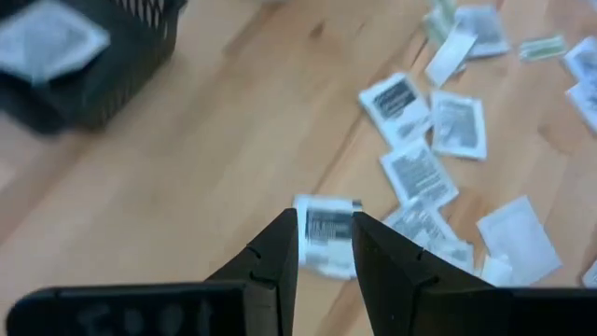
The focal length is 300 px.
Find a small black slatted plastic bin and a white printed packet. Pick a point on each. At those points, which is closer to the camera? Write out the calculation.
Small black slatted plastic bin: at (86, 107), depth ≈ 15.8 cm
White printed packet: at (393, 101), depth ≈ 25.0 cm
Comparison: 15.8 < 25.0
Closer: small black slatted plastic bin
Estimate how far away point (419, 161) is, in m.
0.25
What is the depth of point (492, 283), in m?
0.24
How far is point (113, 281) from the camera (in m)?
0.19
